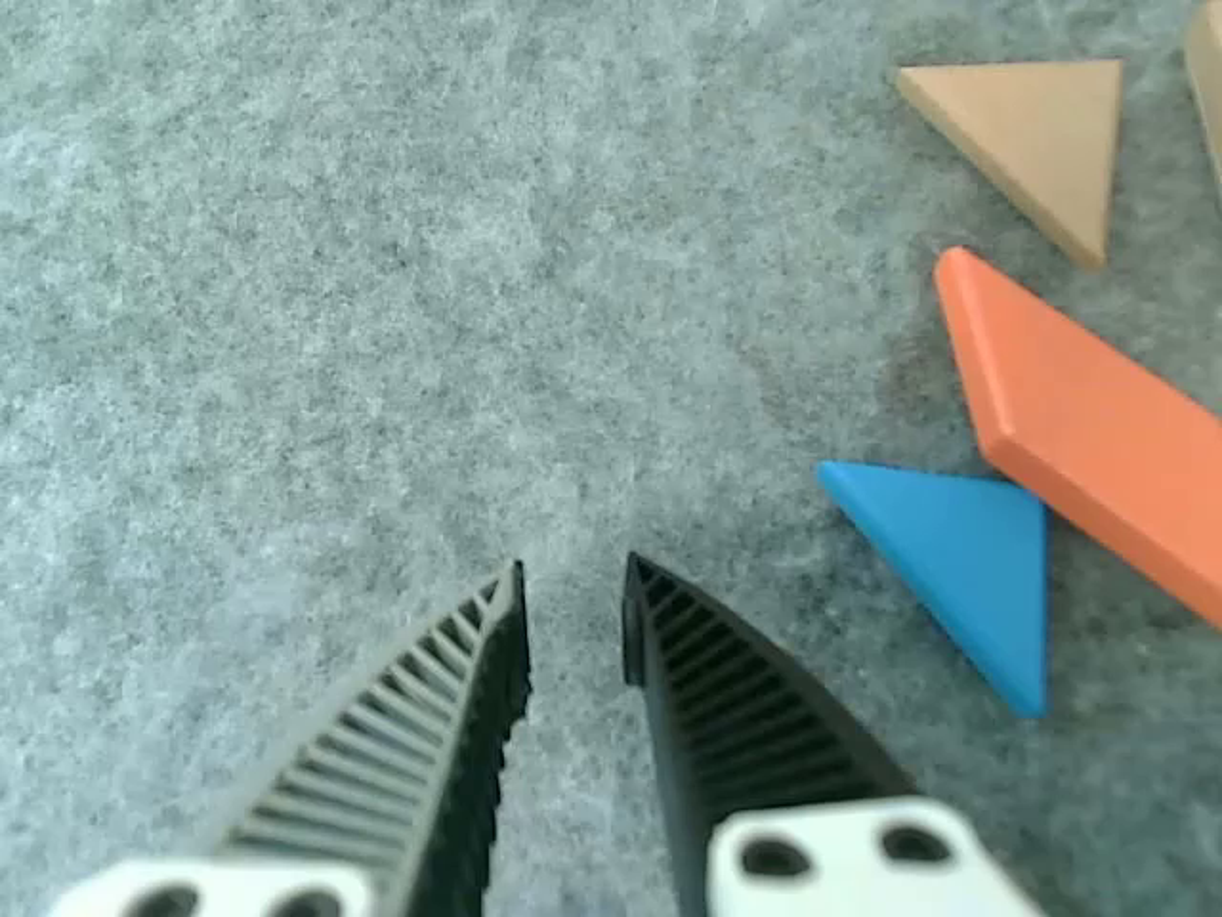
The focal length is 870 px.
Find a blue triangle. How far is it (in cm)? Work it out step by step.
Position in the image: (965, 554)
Edge pixels: (922, 597), (1037, 500)
Span in pixels = √((1037 − 922)² + (597 − 500)²) = 150 px
Real span ≈ 2.1 cm
Depth = focal length × real span ÷ span in pixels = 870 × 2.1 ÷ 150 = 12.2 cm
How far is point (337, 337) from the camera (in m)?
0.143
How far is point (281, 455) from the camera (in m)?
0.141
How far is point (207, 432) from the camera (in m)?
0.143
